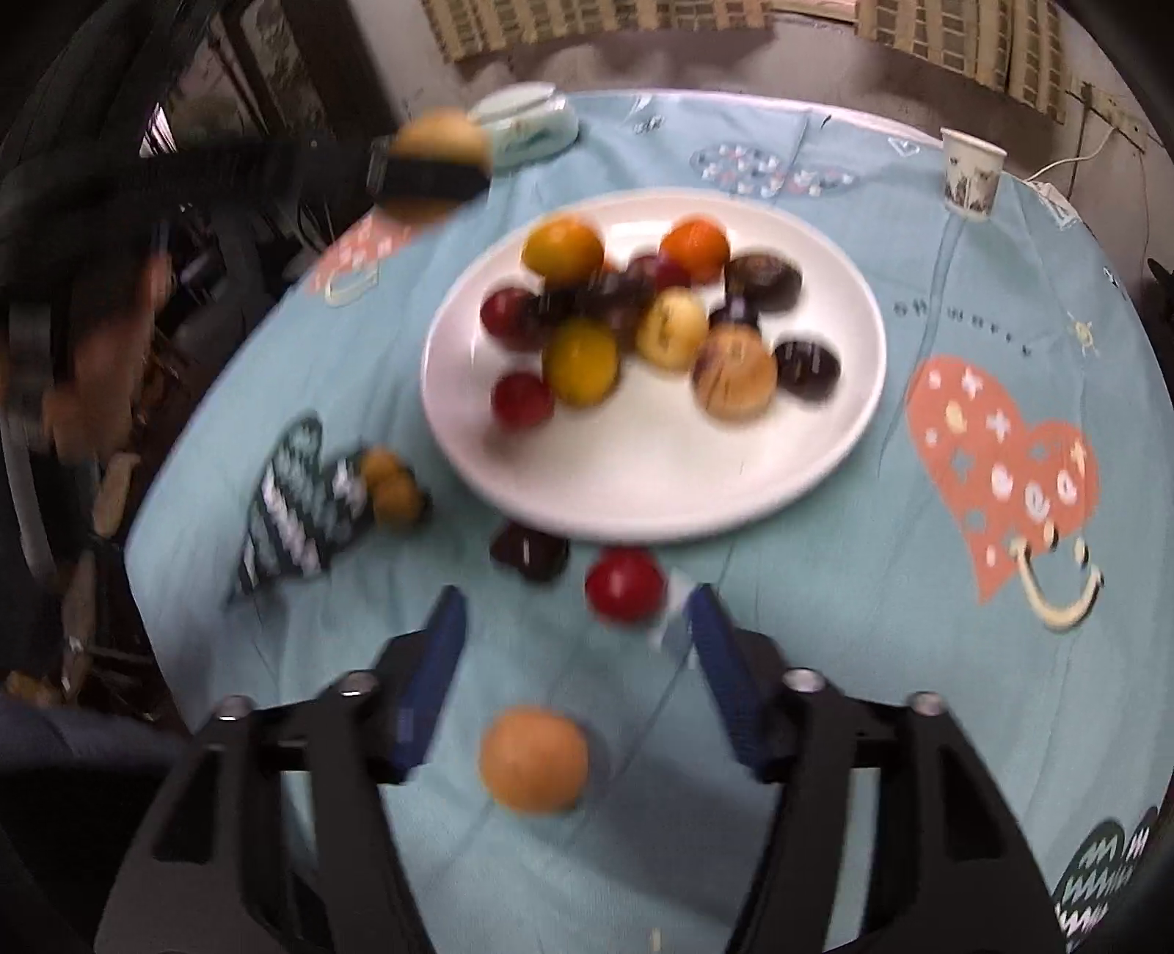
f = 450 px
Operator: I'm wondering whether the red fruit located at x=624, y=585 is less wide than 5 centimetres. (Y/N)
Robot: Y
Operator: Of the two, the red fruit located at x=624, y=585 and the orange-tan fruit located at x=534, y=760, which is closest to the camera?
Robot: the orange-tan fruit
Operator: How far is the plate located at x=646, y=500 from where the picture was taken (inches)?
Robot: 7.8 inches
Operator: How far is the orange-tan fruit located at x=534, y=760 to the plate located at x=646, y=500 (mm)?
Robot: 118 millimetres
